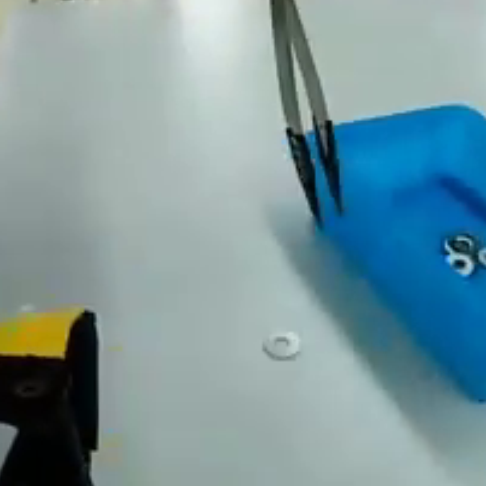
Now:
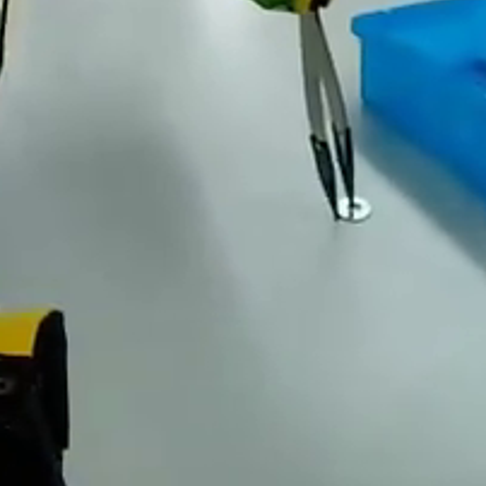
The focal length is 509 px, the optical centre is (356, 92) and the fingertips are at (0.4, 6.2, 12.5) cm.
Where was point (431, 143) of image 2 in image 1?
[376, 281]
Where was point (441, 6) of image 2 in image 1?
[408, 119]
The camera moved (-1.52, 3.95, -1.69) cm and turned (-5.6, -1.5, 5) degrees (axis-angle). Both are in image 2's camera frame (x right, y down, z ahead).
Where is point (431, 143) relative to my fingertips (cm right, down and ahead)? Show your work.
Same point in image 1: (376, 281)
Lens distortion: too large to triangulate
Depth by eye ~ 25.9 cm
Right of the camera = (x - centre x) * depth / focal length = (431 - 356) * 25.9 / 509 = 3.8 cm
Down from the camera = (y - centre y) * depth / focal length = (143 - 92) * 25.9 / 509 = 2.6 cm
Offset = (right, down, depth) - fingertips = (3.8, 2.6, 25.9) - (0.4, 6.2, 12.5) = (3.4, -3.6, 13.4) cm
Between the fingers? no
